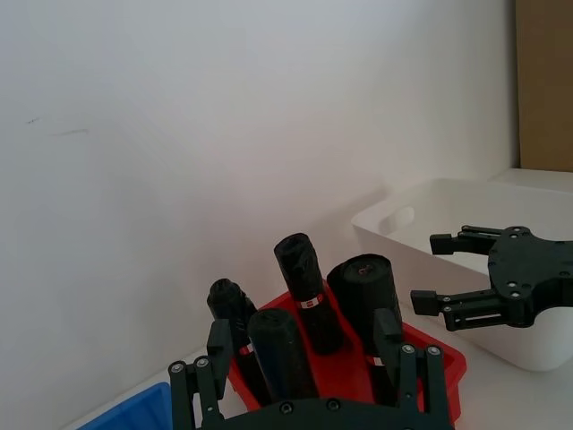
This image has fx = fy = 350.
The z-distance from the camera to the spot at pixel (125, 205) is 45.3 cm.
The z-distance from the camera to the spot at pixel (536, 201) is 46.6 cm.
Looking through the camera, the spot at pixel (3, 237) is about 39.5 cm away.
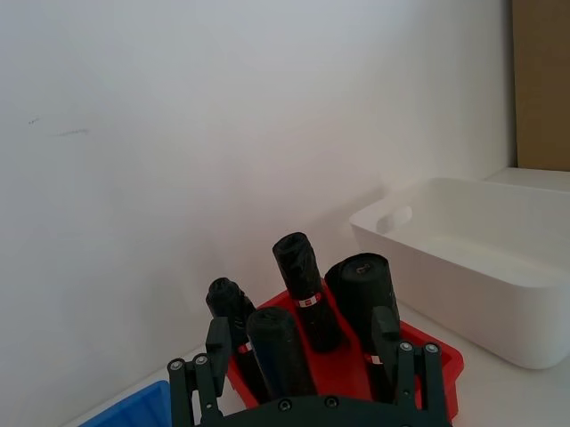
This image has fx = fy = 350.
The z-distance from the camera to the spot at pixel (200, 156) is 49.1 cm.
The z-distance from the camera to the spot at pixel (154, 87) is 44.7 cm.
Looking through the camera, the spot at pixel (122, 377) is about 48.9 cm away.
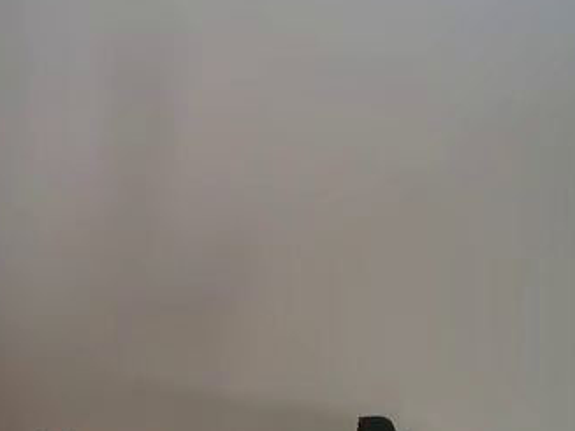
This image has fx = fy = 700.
The z-distance from the camera to the spot at pixel (9, 148) is 42.5 cm.
The z-distance from the camera to the spot at pixel (41, 357) is 47.6 cm.
Looking through the camera, the spot at pixel (465, 377) is about 45.1 cm away.
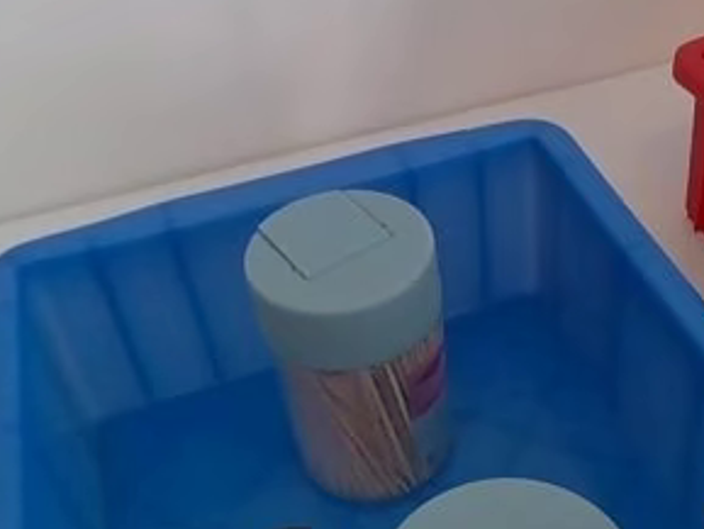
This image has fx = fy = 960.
The z-distance from the camera to the spot at pixel (142, 15) is 37.1 cm.
The z-distance from the camera to the spot at pixel (644, 413) is 26.7 cm.
Looking through the camera, the spot at pixel (198, 408) is about 31.9 cm away.
